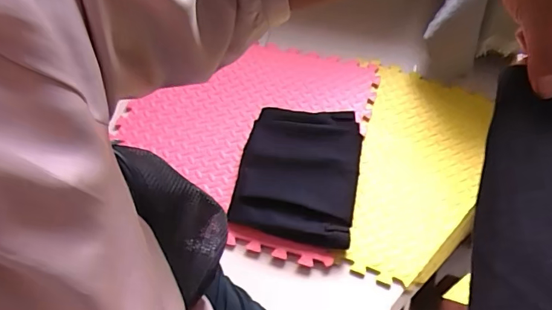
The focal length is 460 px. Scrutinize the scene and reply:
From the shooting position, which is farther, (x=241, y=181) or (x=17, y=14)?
(x=241, y=181)

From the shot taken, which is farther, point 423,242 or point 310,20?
point 310,20

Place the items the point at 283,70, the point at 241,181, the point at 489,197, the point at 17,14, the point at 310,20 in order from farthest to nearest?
the point at 283,70 > the point at 310,20 > the point at 241,181 > the point at 489,197 > the point at 17,14

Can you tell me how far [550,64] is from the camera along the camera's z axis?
31.0 cm

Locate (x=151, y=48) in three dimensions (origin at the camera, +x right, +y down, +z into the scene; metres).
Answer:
(-0.083, -0.071, 0.314)

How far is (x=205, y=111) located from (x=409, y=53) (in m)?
0.610

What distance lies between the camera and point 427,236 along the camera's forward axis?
0.996m

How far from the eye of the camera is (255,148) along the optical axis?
3.691 feet

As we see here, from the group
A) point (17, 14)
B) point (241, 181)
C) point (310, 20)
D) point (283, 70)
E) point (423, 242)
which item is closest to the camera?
point (17, 14)

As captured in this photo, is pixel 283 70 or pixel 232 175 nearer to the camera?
pixel 232 175

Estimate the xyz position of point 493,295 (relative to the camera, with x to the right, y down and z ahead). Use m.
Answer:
(0.120, 0.078, 0.243)

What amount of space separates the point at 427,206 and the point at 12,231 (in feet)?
3.171

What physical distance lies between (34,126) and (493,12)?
1201 millimetres

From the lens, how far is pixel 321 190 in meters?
1.037

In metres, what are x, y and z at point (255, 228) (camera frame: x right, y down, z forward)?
(-0.046, 0.165, 1.019)

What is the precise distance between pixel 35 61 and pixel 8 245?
77 millimetres

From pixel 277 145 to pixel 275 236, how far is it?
0.231 metres

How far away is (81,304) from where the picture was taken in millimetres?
218

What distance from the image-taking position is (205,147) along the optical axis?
1.177 meters

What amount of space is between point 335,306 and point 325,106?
1.735ft

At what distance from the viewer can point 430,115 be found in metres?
1.219

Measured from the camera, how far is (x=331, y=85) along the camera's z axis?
126.3 cm

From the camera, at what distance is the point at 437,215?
1.021 m
